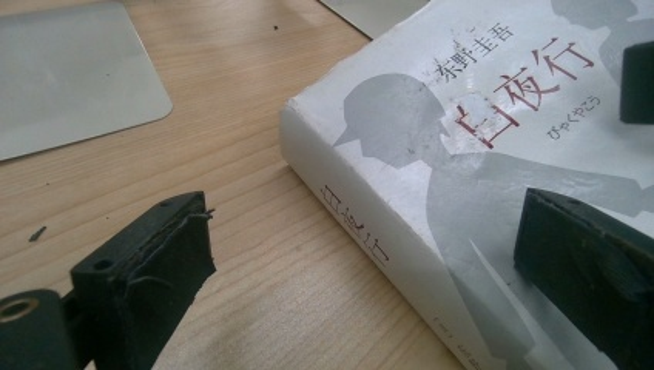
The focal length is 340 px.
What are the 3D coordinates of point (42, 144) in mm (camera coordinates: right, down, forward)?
(-136, -20, 158)

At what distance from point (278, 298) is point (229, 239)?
33 mm

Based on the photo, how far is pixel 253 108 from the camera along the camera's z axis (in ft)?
0.62

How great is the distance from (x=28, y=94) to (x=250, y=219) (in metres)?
0.14

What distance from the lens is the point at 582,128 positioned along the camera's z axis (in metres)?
0.12

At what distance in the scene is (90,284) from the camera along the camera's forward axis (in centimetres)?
5.6

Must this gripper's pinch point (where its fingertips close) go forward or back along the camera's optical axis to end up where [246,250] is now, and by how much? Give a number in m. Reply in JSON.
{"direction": "forward", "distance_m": 0.026}

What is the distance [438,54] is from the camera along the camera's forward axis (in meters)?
0.14

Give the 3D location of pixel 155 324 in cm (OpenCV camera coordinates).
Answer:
(-3.5, 2.8, 6.7)

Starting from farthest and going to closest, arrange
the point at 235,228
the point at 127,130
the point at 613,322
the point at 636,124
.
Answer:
the point at 127,130 > the point at 235,228 > the point at 636,124 > the point at 613,322

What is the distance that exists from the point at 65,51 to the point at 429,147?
8.64 inches

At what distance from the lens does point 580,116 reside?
4.78 inches

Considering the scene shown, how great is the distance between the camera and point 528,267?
85 millimetres

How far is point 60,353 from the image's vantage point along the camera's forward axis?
0.05m

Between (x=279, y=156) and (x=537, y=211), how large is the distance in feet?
0.39

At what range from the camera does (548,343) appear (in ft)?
0.27

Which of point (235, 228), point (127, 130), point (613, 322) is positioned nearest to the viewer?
point (613, 322)

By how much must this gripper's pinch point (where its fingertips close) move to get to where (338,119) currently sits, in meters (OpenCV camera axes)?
(-0.005, -0.033, 0.018)

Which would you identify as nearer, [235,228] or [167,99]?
[235,228]

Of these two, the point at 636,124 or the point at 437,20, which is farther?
the point at 437,20

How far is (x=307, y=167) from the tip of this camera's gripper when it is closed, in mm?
37

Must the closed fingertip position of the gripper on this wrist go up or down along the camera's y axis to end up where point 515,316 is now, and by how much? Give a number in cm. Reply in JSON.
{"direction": "down", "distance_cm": 2.7}

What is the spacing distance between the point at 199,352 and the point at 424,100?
0.408 ft

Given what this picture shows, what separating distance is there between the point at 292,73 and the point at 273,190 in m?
0.09

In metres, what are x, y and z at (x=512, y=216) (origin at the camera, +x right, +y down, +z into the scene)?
(0.056, 0.009, 0.101)

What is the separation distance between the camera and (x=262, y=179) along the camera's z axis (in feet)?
0.53

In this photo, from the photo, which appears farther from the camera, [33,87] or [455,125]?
[33,87]
